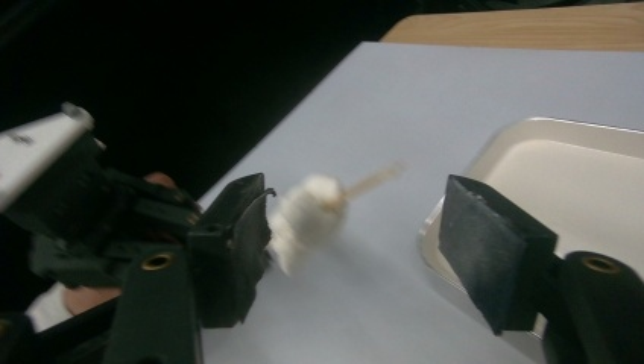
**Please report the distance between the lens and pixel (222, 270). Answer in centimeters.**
7 cm

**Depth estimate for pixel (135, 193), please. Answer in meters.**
0.20 m

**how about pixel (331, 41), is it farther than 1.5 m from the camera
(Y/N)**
N

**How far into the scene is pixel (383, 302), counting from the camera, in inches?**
10 in

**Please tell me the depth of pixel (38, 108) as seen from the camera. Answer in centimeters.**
73 cm

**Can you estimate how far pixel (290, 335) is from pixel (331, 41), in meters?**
1.01 m

